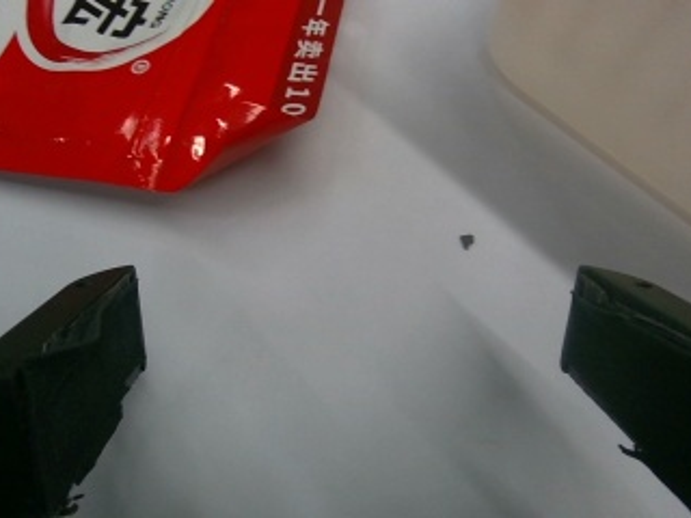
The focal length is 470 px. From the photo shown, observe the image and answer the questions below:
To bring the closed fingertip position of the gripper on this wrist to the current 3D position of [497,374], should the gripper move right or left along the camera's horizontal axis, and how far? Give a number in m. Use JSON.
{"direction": "right", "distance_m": 0.036}

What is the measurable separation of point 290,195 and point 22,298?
0.073m

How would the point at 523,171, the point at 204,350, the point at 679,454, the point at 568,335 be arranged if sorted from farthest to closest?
the point at 523,171
the point at 204,350
the point at 568,335
the point at 679,454

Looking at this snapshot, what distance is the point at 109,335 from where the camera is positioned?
0.074 m

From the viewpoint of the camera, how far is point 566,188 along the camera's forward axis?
0.142 meters

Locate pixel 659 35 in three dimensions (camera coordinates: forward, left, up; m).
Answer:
(0.108, -0.069, 0.050)

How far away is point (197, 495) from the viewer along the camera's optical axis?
9.8 centimetres

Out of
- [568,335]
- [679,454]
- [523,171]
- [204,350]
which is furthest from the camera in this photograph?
[523,171]

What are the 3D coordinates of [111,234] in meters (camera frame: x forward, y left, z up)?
(0.121, 0.062, 0.007)

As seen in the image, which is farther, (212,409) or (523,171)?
(523,171)

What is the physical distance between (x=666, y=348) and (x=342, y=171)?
9.0cm

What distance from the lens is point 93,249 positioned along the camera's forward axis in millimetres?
118

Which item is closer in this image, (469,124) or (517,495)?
(517,495)

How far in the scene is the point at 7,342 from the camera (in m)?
0.059

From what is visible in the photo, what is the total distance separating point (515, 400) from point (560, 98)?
8.7cm

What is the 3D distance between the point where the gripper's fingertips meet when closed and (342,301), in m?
0.009

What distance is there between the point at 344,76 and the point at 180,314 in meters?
0.092

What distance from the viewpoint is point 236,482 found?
0.100 m

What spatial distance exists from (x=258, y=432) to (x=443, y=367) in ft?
0.153

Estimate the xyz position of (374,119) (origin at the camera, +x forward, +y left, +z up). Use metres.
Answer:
(0.146, -0.009, 0.043)

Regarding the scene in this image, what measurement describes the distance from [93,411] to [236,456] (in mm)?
41

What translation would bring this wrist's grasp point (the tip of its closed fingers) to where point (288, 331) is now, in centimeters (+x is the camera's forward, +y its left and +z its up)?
(0.2, 1.5, -1.1)

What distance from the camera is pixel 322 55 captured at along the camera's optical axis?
0.424 feet

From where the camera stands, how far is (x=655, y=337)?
0.236 feet

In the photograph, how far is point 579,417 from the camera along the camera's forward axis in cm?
11.5

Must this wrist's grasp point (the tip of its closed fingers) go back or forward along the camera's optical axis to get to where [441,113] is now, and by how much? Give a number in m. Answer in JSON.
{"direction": "forward", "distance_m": 0.037}

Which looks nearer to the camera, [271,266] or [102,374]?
[102,374]
